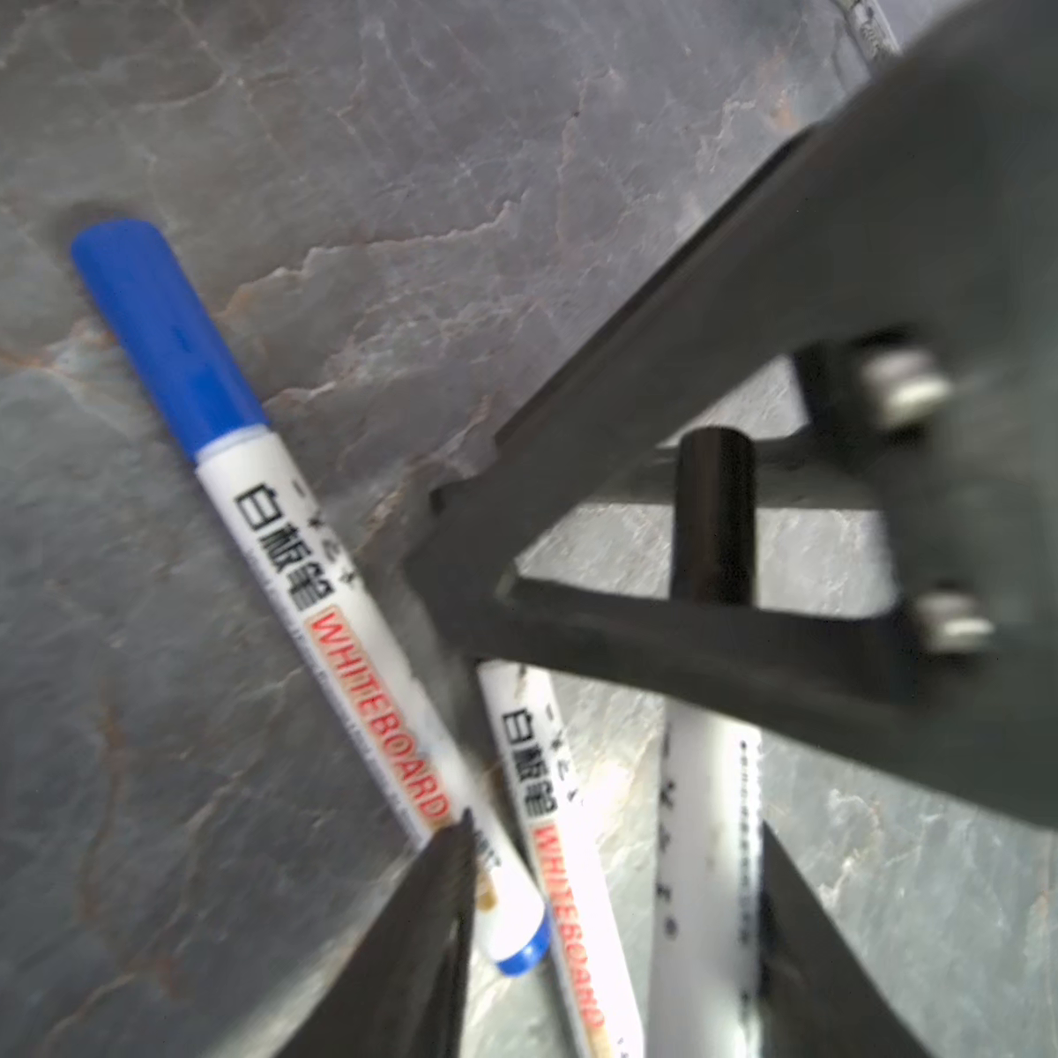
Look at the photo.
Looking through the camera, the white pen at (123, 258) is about 9.2 cm away.
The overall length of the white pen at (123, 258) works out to 13.8 cm.
